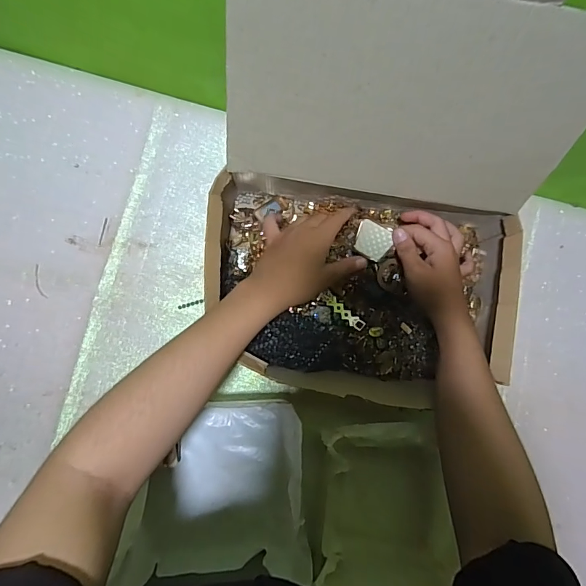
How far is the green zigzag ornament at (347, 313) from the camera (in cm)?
46.7
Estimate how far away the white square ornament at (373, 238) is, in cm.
44.3
